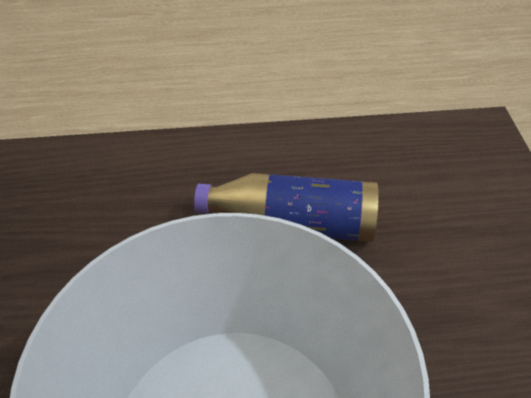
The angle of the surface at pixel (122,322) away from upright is 14 deg.
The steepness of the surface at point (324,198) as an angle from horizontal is 22 deg.
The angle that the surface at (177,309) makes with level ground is 76 deg.
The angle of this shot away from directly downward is 41 deg.
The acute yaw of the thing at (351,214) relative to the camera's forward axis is 83 deg.
